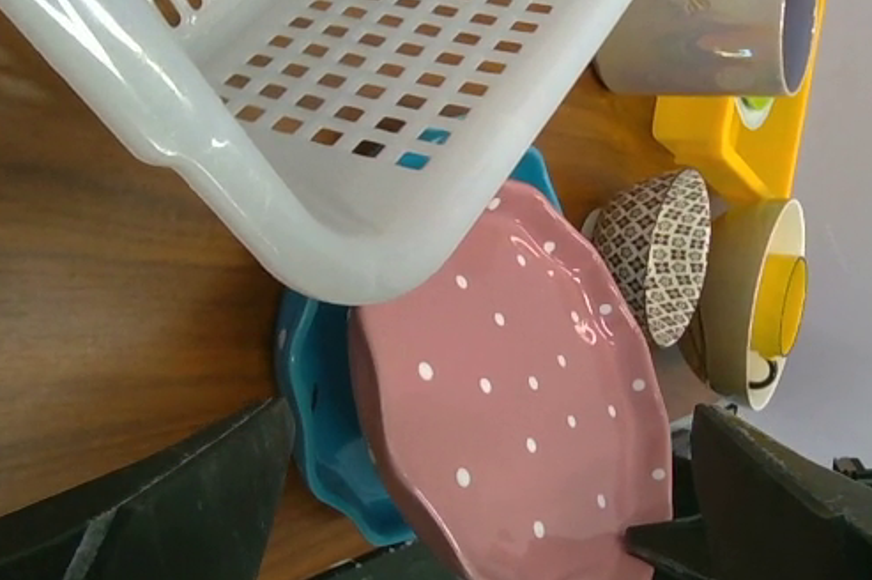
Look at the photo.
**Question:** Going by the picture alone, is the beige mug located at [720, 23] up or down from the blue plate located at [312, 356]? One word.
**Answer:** up

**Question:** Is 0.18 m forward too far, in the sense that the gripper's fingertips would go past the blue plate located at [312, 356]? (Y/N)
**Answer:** Y.

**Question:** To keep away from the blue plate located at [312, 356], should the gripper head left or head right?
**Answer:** right

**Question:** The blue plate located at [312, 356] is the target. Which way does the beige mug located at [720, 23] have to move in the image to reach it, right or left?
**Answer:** left

